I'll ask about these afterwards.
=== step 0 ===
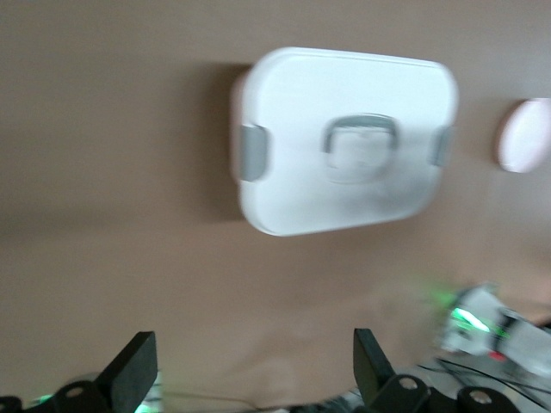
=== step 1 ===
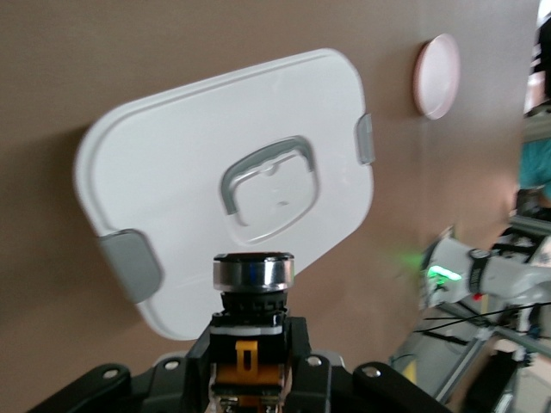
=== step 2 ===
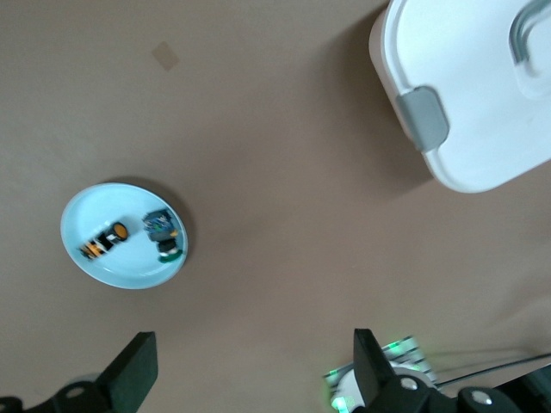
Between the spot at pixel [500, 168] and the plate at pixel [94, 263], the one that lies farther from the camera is the plate at pixel [94, 263].
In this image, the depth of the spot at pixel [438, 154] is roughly 14 inches.
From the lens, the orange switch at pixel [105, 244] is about 20 inches away.
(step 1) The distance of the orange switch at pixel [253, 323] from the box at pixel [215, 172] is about 8 inches.
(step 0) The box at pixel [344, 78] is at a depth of 16 inches.
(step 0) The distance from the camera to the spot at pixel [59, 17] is 16 inches.
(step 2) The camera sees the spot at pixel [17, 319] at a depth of 23 inches.
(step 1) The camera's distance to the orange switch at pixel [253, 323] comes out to 5 inches.
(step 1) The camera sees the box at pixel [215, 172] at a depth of 12 inches.
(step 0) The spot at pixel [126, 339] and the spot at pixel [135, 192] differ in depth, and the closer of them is the spot at pixel [135, 192].
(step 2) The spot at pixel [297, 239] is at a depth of 22 inches.
